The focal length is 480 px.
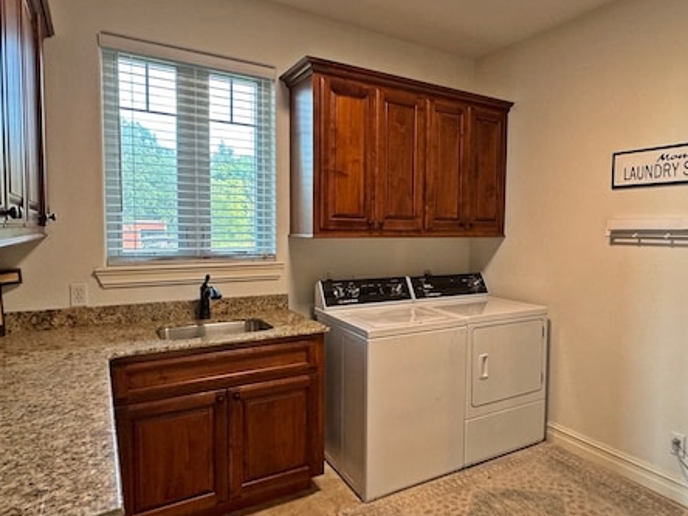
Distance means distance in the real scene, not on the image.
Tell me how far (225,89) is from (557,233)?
226cm

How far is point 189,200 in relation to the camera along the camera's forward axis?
9.51 ft

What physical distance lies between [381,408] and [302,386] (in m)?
0.43

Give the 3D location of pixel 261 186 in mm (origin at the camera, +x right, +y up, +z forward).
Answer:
(-499, 444, 3083)

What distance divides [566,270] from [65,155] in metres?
2.92

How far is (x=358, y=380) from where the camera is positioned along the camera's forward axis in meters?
2.58

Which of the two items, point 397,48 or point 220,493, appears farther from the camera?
point 397,48

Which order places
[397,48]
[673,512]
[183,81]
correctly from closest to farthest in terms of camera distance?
[673,512] < [183,81] < [397,48]

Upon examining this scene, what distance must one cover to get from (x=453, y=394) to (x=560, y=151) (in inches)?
67.4

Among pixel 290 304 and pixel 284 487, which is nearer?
pixel 284 487

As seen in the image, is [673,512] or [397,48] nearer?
[673,512]

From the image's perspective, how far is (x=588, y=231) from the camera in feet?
9.25

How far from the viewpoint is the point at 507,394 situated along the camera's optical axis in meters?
2.92

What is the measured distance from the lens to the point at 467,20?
3.04 meters

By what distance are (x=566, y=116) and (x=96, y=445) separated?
9.83 feet

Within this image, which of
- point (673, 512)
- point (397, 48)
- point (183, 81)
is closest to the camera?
point (673, 512)

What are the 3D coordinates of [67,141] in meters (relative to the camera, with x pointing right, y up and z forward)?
(-1.37, 0.58, 2.60)

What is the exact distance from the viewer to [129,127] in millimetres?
2750

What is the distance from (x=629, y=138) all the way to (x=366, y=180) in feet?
5.06

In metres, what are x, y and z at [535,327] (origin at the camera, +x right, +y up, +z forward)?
(1.26, -0.46, 3.00)

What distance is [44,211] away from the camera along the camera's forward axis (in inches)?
92.9

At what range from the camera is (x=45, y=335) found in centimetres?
247

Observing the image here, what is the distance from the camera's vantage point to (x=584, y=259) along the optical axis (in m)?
2.85
